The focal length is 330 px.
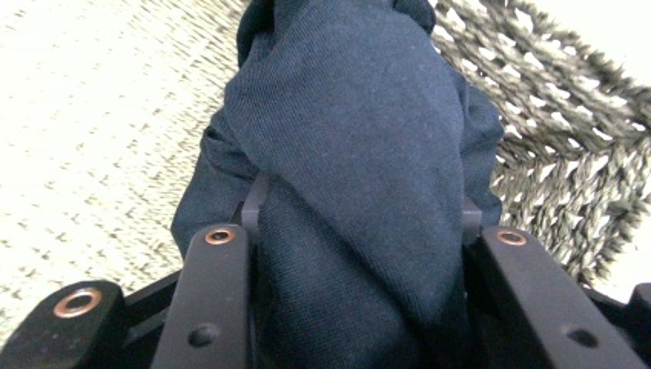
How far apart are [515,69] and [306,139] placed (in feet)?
0.291

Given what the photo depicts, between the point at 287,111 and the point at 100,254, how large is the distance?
0.172 m

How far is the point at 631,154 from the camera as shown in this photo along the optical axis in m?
0.115

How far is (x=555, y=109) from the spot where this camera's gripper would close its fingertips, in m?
0.085

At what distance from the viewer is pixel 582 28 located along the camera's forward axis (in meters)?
0.098

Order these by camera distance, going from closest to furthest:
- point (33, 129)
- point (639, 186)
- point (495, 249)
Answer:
point (495, 249) < point (639, 186) < point (33, 129)

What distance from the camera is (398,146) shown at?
0.076m

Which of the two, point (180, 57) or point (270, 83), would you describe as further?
point (180, 57)

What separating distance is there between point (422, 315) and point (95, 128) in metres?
0.208

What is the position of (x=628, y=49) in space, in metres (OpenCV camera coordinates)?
(0.204, -0.091, 0.223)

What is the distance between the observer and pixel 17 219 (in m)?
0.186

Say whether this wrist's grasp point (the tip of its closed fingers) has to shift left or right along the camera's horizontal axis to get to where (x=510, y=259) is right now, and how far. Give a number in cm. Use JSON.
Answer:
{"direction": "right", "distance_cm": 2.7}

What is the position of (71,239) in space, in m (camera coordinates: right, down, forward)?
(-0.145, 0.031, 0.189)

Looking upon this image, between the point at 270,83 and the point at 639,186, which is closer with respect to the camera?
the point at 270,83

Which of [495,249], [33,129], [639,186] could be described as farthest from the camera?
[33,129]

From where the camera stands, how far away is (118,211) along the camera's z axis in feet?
0.632

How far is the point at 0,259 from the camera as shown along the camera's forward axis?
0.604 ft

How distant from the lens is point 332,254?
0.252 feet

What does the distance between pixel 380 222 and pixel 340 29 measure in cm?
4.8

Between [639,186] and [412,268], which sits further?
[639,186]

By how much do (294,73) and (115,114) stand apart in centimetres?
16.3

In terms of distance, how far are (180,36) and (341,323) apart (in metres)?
0.199

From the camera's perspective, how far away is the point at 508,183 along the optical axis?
0.174 metres

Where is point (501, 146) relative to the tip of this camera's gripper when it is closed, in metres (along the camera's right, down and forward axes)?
(0.081, -0.022, 0.060)

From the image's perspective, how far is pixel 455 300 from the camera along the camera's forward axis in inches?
2.86

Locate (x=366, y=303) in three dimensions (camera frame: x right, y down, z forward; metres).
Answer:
(0.009, 0.026, 0.073)

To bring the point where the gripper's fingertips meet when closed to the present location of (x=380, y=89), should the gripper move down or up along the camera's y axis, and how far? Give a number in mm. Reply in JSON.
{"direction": "up", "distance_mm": 24}
